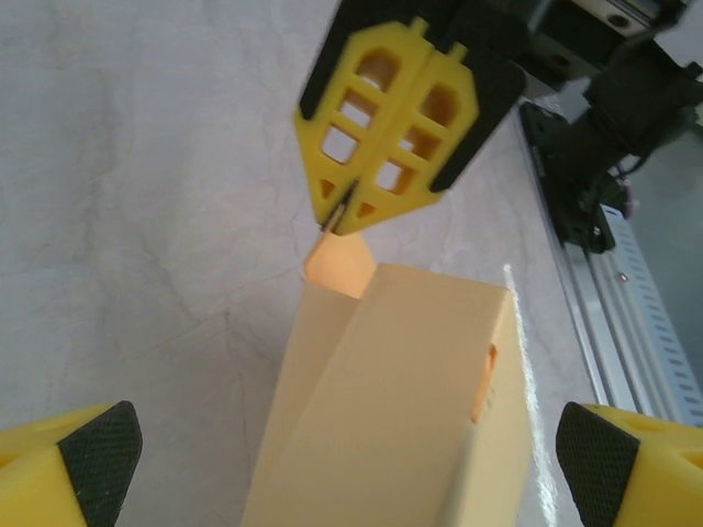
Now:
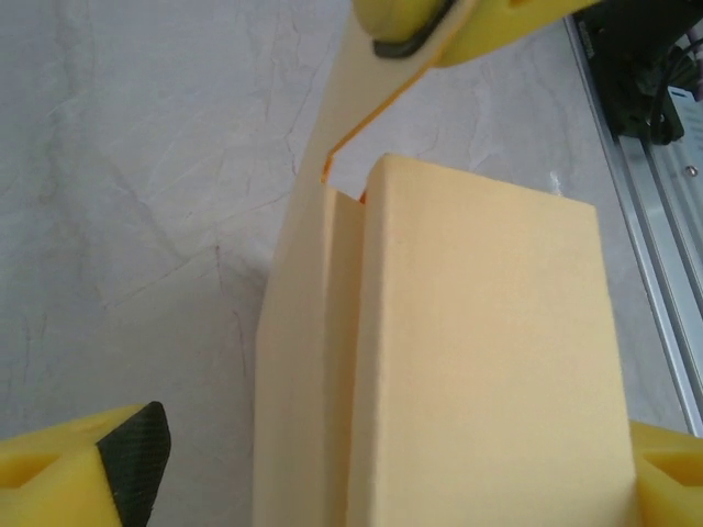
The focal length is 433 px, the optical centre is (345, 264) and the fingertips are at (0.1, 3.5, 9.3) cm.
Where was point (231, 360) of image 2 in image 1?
[232, 418]
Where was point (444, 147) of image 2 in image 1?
[423, 241]
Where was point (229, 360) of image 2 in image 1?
[230, 418]
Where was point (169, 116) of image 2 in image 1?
[192, 195]
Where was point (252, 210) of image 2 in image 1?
[259, 282]
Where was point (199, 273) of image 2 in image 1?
[209, 336]
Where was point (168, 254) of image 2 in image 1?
[183, 316]
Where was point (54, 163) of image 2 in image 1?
[89, 227]
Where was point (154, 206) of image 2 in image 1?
[174, 273]
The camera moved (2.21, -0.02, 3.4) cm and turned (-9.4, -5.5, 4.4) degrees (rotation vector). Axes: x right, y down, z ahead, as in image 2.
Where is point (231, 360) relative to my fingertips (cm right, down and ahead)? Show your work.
Same point in image 1: (232, 418)
Lens distortion: small
Without the rotation = (232, 418) rotated by (9.4, 5.5, -4.4) degrees = (288, 346)
Shift in x = 288 - 231 = 57 px
Pixels from centre = 288 - 345 = -57 px
Depth = (focal length * move right - pixels from centre * move ahead) / shift = (433 * 2.21 - (-57) * 3.4) / 57 = (956.93 - (-193.8)) / 57 = 1150.73 / 57 = 20.2 cm
Right of the camera = (x - centre x) * depth / focal length = (231 - 345) * 20.2 / 433 = -5.3 cm
Down from the camera = (y - centre y) * depth / focal length = (360 - 264) * 20.2 / 433 = 4.5 cm
From the fingertips = (right, down, depth) - fingertips = (-5.3, 4.5, 20.2) - (0.1, 3.5, 9.3) = (-5.4, 1.0, 10.9) cm
Is that point where the fingertips would close? no
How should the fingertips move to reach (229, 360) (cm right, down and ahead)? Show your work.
Same point in image 1: (230, 418)
Lens distortion: small
Without the rotation = (230, 418) rotated by (9.4, 5.5, -4.4) degrees = (286, 346)
Shift in x = 286 - 229 = 57 px
Pixels from centre = 286 - 345 = -59 px
Depth = (focal length * move right - pixels from centre * move ahead) / shift = (433 * 2.21 - (-59) * 3.4) / 57 = (956.93 - (-200.6)) / 57 = 1157.53 / 57 = 20.3 cm
Right of the camera = (x - centre x) * depth / focal length = (229 - 345) * 20.3 / 433 = -5.4 cm
Down from the camera = (y - centre y) * depth / focal length = (360 - 264) * 20.3 / 433 = 4.5 cm
From the fingertips = (right, down, depth) - fingertips = (-5.4, 4.5, 20.3) - (0.1, 3.5, 9.3) = (-5.5, 1.0, 11.0) cm
Is that point where the fingertips would close? no
